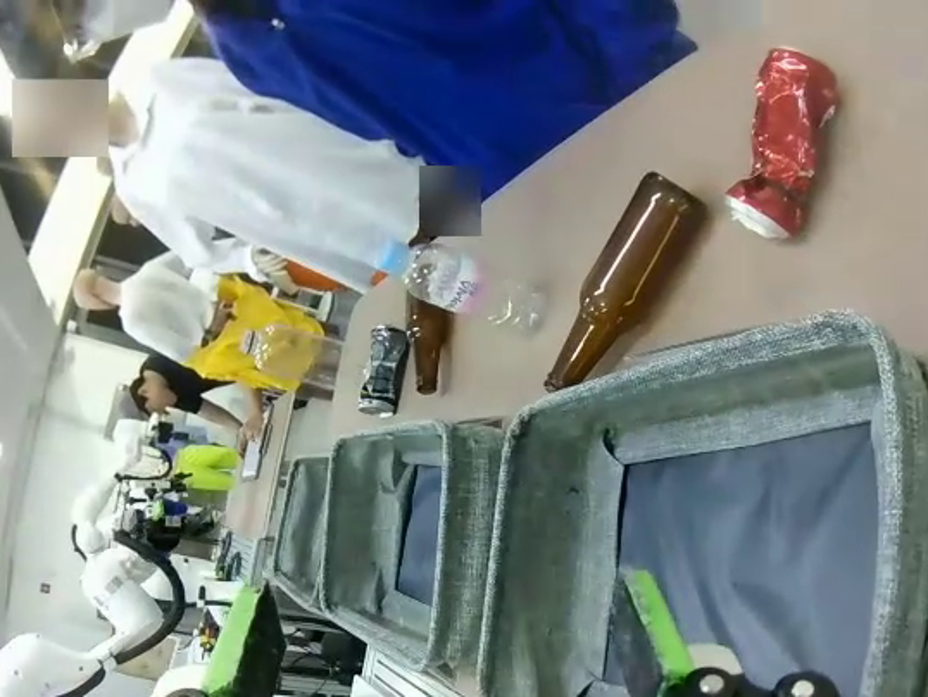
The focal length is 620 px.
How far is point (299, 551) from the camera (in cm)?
102.7
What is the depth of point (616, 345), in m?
0.490
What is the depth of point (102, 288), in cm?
233.9
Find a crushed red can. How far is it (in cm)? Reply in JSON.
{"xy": [780, 113], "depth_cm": 31.5}
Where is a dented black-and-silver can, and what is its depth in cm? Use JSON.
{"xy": [383, 370], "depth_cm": 91.0}
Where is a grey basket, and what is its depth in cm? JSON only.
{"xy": [896, 447], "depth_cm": 18.8}
